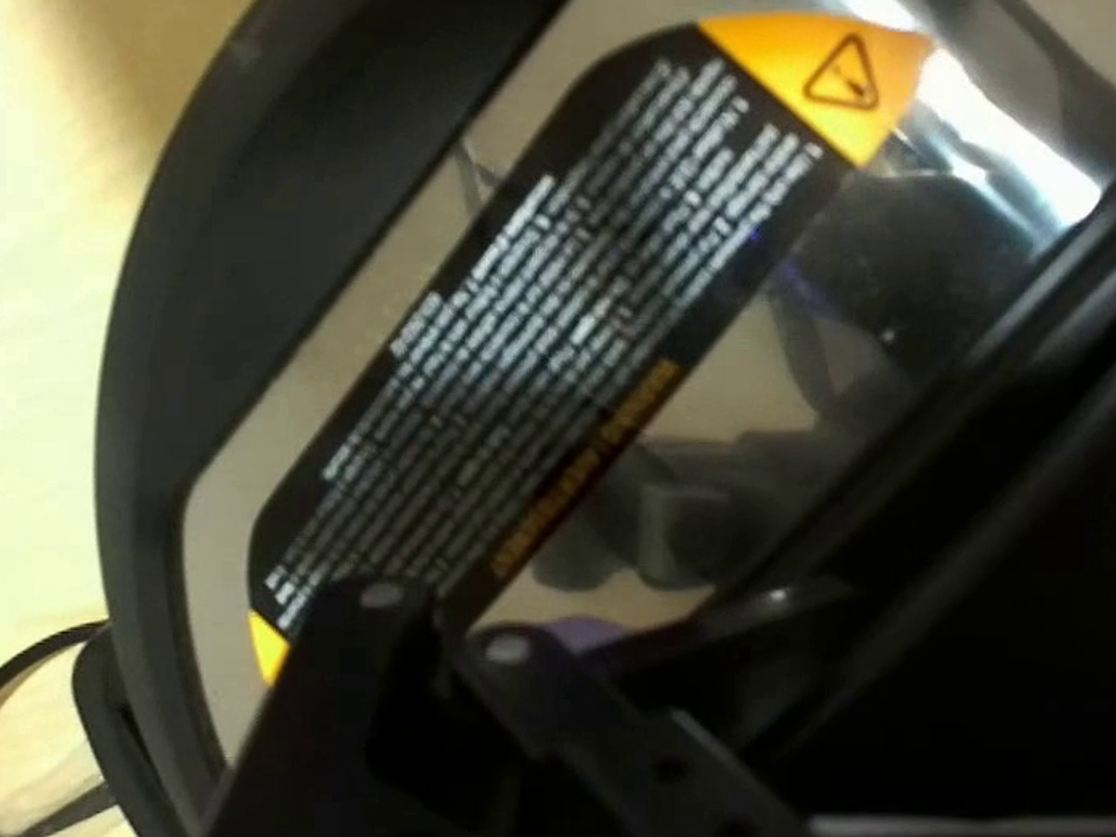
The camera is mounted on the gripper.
real length of the label at (719, 124)? No need to be exact. Maybe 13 centimeters.
Ignore everything else; how wide is the label at (719, 124)? No need to be exact. I'd say 4 centimeters.
